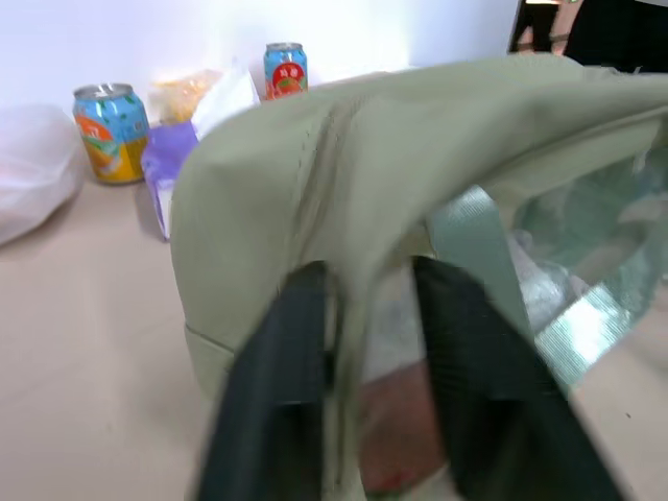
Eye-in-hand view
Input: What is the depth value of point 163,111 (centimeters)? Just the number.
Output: 53.2
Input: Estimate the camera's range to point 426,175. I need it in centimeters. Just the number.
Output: 9.3
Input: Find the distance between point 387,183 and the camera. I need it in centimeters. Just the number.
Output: 9.5
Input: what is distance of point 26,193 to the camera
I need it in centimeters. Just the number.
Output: 30.7
